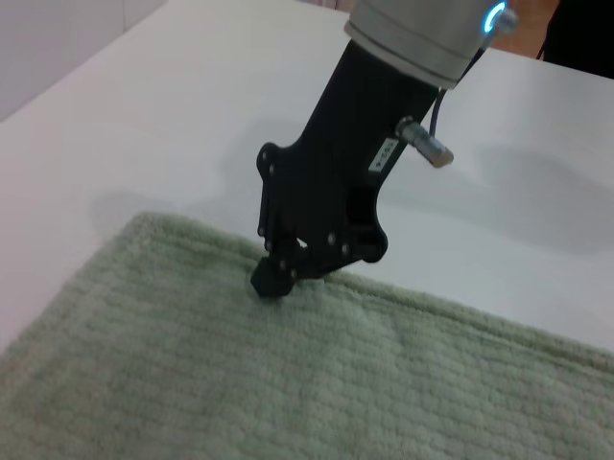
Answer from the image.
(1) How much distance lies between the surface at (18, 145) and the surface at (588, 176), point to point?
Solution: 435 mm
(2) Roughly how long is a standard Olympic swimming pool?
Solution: 50 metres
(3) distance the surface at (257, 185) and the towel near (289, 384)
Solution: 169 mm
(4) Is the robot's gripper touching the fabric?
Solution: Yes, the tip of the gripper is at the edge of the fabric.
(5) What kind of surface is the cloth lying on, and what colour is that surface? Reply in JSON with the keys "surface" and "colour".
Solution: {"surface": "table", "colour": "white"}
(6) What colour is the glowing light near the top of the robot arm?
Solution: The glowing light is blue.
